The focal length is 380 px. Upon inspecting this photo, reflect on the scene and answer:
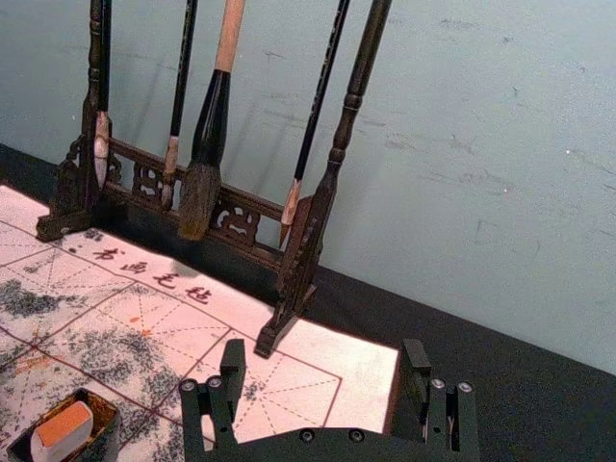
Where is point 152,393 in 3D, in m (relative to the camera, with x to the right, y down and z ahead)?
(-0.101, 0.107, 0.249)

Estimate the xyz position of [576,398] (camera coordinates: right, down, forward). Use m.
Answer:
(0.251, 0.156, 0.349)

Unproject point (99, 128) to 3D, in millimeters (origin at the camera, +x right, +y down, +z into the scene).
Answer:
(-191, -95, 349)

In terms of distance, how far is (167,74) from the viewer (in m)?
0.45

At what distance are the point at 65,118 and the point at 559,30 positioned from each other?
585 millimetres

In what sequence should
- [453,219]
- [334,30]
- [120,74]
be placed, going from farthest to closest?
[120,74], [453,219], [334,30]

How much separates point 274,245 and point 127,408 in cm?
26.0

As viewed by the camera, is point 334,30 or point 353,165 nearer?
point 334,30

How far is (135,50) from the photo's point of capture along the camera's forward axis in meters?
0.46

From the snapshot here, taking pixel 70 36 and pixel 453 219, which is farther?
pixel 70 36

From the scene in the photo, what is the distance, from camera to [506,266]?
1.324 feet

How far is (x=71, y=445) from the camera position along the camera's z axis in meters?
0.17

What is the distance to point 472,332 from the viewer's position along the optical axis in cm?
40.7

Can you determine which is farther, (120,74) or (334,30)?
(120,74)

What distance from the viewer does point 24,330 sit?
270 mm

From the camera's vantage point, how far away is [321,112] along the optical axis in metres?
0.41

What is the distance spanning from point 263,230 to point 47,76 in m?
0.36

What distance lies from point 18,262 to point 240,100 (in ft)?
0.90

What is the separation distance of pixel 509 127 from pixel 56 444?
16.33 inches

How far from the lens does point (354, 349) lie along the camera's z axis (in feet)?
1.10

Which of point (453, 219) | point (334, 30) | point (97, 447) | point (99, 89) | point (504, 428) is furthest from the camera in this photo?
point (453, 219)

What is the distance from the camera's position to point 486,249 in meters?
0.41

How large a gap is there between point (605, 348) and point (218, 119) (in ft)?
1.49
